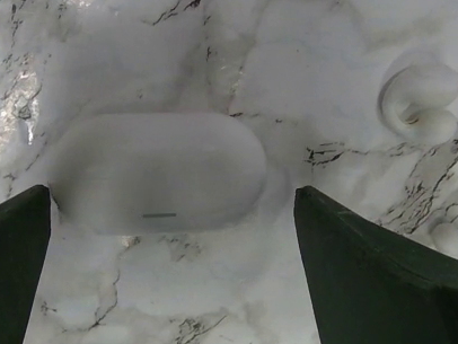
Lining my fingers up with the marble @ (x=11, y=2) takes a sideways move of 47 millimetres to the left.
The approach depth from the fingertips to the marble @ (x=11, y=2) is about 33 millimetres.
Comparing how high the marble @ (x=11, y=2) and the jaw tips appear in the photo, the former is higher.
